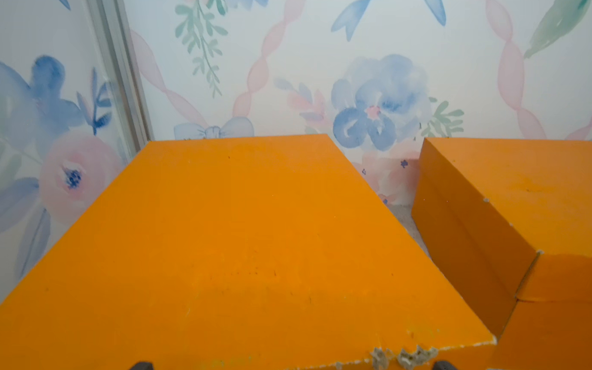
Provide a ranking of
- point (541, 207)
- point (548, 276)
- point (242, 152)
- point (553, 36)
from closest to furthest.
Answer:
point (548, 276), point (541, 207), point (242, 152), point (553, 36)

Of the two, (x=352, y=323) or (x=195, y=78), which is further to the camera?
(x=195, y=78)

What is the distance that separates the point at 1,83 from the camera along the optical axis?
30.0cm

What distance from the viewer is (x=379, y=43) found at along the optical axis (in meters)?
0.434

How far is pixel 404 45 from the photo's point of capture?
0.432 m

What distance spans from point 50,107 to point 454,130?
1.836 feet

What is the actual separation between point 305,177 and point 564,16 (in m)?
0.414

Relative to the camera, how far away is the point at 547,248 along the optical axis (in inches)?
7.39

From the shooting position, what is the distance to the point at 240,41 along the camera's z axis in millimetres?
450

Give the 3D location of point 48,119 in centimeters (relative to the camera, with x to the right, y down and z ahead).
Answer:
(-29.7, -7.3, 35.0)

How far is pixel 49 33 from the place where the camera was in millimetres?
355

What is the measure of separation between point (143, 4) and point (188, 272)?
0.431m

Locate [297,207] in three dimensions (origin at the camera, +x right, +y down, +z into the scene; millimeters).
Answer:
(1, 19, 240)

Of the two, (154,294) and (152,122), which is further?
(152,122)

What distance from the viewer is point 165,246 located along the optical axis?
0.195 meters

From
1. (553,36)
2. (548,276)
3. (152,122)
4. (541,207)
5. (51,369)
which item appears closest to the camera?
(51,369)

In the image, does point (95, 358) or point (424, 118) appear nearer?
point (95, 358)

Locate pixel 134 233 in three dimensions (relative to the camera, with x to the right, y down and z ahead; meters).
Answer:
(-0.118, 0.034, 0.208)

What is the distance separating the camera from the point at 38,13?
34.2cm

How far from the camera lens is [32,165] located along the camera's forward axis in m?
0.328

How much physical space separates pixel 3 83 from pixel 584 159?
24.79 inches

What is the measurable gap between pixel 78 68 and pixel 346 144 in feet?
1.296

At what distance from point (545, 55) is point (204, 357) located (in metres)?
0.546
